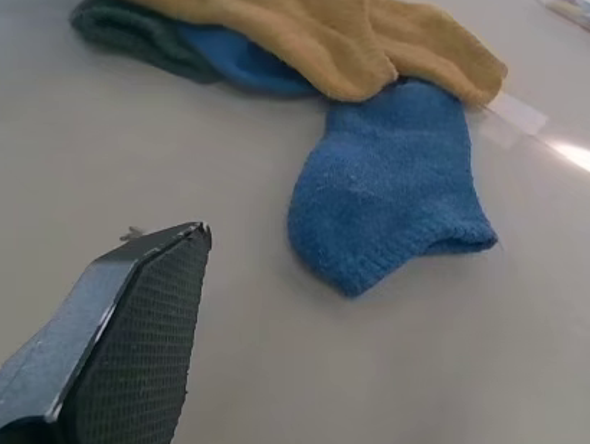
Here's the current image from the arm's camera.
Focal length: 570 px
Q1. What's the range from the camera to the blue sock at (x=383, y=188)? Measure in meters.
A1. 0.241 meters

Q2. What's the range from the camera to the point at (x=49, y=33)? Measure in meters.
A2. 0.286 meters

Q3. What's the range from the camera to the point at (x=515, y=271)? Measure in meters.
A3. 0.244 meters

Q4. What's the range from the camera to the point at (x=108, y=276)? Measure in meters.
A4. 0.076 meters

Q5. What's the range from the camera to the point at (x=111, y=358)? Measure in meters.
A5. 0.067 meters

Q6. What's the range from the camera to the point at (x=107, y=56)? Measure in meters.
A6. 0.284 meters

